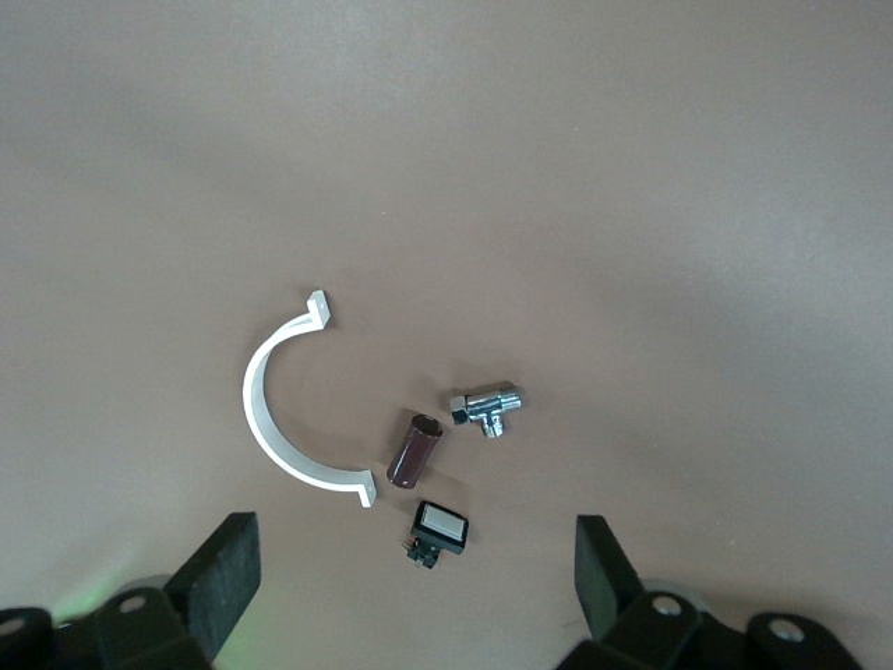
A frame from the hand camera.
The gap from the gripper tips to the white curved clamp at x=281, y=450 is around 35.6 centimeters.
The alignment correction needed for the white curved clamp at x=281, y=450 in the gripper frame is 14.4 centimeters to the left and 6.5 centimeters down.
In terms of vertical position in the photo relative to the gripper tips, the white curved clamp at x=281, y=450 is further up.
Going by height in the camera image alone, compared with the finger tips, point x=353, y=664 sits lower.
